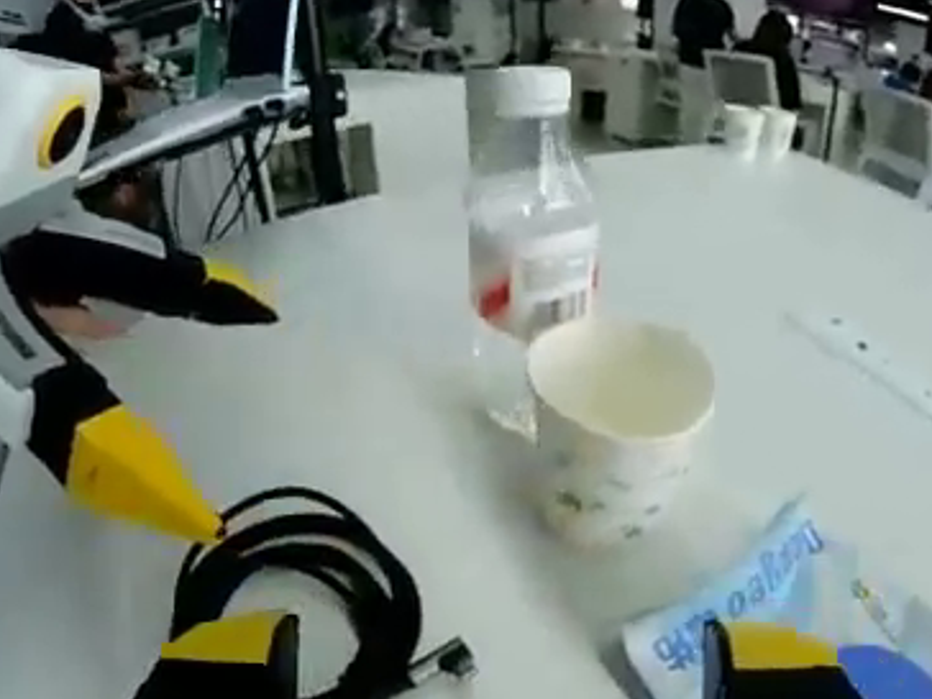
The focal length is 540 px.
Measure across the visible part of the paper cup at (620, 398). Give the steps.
Actual size ≈ 8.9 cm
Edge pixels: (620, 321), (620, 541)
Apparent size = 541 − 321 = 220 px
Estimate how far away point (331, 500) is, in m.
0.234
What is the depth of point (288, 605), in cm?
20.1
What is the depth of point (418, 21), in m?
4.394
